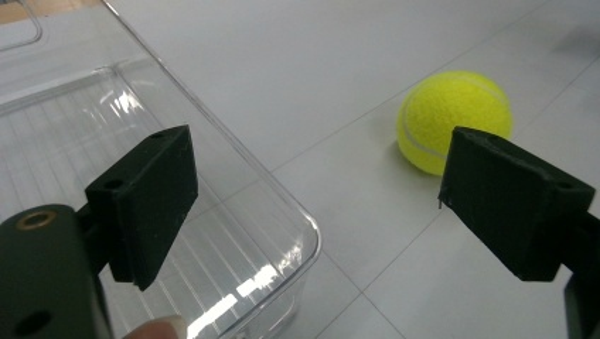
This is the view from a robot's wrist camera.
(1) depth of pixel (139, 147)
Give it in mm.
Solution: ~82 mm
(2) At what distance from the camera does pixel (404, 213) appear? Give it in mm.
Solution: ~191 mm
(3) Distance of pixel (436, 295) from the lens? Give it in mm.
Solution: ~162 mm
(4) What's the depth of pixel (232, 47) in this frame? Give it in mm.
Solution: ~292 mm
(5) How much distance lies between pixel (494, 297) and pixel (436, 295), point to point? Give it in mm.
Solution: ~33 mm
(6) How much distance separates the camera from pixel (412, 141)? Give it in mm.
Solution: ~189 mm
(7) Checking: how far is pixel (139, 147) from pixel (500, 298)? Give it in mm.
Solution: ~188 mm
(8) Depth to pixel (494, 297), please. Give it in mm.
Solution: ~165 mm
